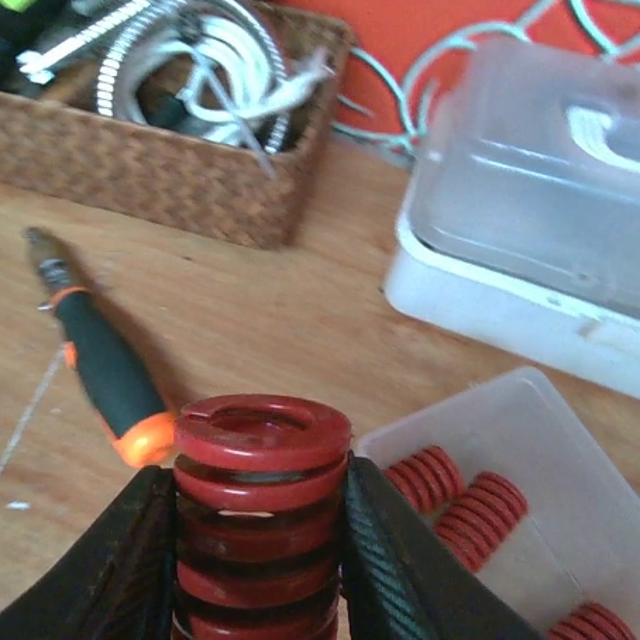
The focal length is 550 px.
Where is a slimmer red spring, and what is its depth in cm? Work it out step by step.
Pixel: (261, 464)
Edges: (178, 517), (337, 517)
Apparent size = 337 - 178 = 159 px
Real size ≈ 2.4 cm
Distance from the camera = focal length * real size / apparent size = 550 * 2.4 / 159 = 8.3 cm
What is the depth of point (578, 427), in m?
0.26
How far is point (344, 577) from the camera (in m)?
0.09
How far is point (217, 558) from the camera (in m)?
0.08
